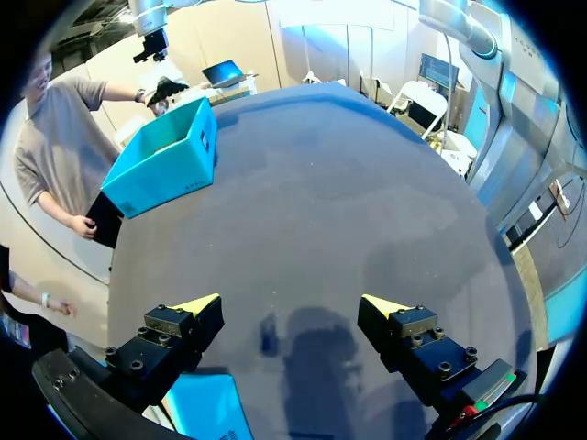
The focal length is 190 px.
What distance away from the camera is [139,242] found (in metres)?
0.37

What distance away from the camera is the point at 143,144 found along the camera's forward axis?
537mm

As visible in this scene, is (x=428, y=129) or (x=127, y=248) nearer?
(x=127, y=248)

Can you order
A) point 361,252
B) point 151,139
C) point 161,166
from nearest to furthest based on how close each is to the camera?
point 361,252 < point 161,166 < point 151,139

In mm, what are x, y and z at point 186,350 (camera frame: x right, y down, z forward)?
(-44, 53, 60)

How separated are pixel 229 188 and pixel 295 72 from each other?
2.10 metres

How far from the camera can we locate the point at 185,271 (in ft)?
1.04

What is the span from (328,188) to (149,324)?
0.38 metres

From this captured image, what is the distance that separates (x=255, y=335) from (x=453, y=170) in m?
0.62

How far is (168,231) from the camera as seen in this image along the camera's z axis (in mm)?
377

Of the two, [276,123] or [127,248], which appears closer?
[127,248]

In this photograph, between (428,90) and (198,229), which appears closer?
(198,229)

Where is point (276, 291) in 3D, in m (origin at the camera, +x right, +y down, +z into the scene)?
(-0.024, 0.104, 0.285)

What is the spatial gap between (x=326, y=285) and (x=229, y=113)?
78.9 centimetres

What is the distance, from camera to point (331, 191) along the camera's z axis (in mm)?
386

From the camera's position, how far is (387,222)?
329mm

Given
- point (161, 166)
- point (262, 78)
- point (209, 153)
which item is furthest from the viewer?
point (262, 78)

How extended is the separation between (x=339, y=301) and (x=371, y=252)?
0.322 ft

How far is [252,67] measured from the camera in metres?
1.64

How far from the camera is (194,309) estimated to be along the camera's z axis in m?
0.08

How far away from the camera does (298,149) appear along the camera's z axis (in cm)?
47.8

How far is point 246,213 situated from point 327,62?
84.65 inches

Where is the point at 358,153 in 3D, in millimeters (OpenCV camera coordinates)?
(167, -179, 449)
